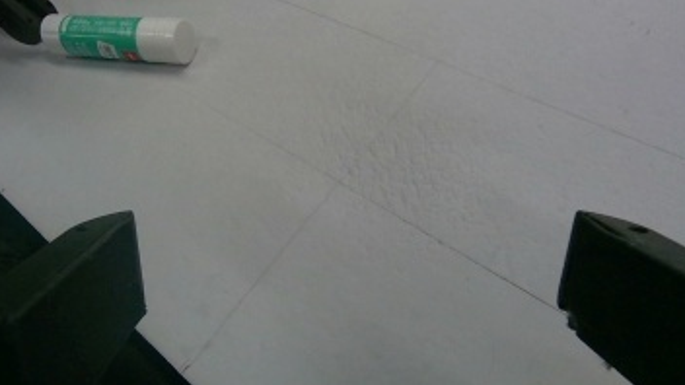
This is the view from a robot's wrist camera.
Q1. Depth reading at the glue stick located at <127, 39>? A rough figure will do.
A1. 25 cm

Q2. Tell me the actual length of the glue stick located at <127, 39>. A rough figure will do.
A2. 10 cm

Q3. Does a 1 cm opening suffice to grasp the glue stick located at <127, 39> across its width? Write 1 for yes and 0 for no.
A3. 0

